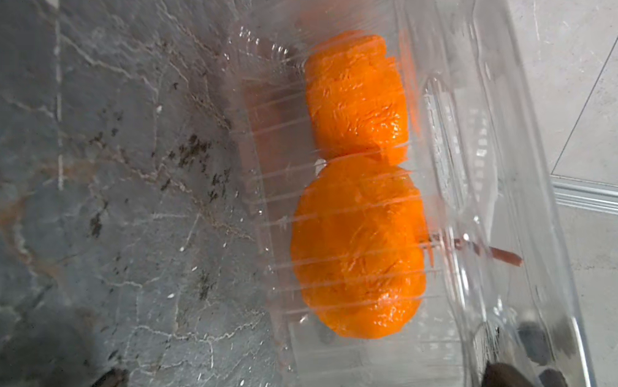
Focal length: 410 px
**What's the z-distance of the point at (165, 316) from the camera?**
12.5 centimetres

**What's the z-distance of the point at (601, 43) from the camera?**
47.5 centimetres

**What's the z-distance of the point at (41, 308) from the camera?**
8.6 centimetres

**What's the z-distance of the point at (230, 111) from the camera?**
13.8 centimetres

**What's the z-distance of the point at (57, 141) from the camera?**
8.2 centimetres

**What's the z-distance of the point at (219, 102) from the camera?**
13.2 centimetres

